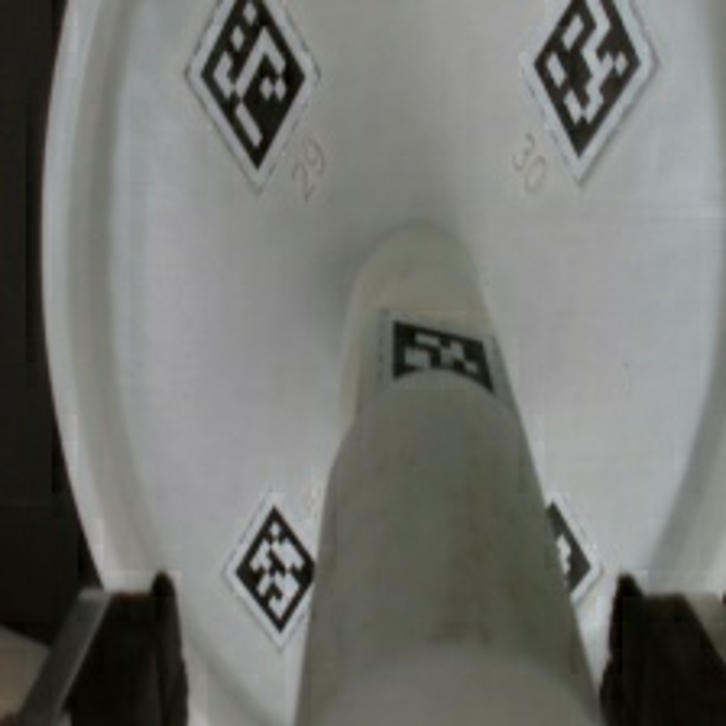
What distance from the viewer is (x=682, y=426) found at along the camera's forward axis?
160 millimetres

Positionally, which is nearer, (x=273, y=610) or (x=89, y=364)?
(x=89, y=364)

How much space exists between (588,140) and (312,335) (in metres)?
0.085

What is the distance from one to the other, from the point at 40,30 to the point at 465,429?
13.4 centimetres

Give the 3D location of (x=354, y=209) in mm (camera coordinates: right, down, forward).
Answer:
(-4, -24, 148)

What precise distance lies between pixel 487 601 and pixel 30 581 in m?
0.177

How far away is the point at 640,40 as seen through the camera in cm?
13.7

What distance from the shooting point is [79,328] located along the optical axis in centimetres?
14.8

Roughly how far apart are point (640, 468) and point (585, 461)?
17mm

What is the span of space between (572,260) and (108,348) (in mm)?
138

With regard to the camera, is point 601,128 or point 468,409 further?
point 601,128

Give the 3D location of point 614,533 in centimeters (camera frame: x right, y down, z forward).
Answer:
(8.1, 3.2, 16.9)

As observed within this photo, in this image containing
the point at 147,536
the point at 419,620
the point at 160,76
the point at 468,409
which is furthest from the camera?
the point at 147,536

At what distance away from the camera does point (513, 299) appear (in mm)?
152

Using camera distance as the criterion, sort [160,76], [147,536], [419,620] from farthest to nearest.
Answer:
[147,536] > [160,76] > [419,620]

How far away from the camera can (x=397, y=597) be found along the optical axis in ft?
0.217

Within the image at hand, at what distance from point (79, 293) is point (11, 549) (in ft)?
0.227

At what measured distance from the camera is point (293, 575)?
0.173 meters

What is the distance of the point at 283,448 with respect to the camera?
164 millimetres

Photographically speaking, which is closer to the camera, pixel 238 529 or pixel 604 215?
pixel 604 215

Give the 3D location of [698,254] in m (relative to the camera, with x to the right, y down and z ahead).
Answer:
(0.096, -0.017, 0.149)

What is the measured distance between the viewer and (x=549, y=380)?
158 millimetres

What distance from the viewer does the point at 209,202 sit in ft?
0.482
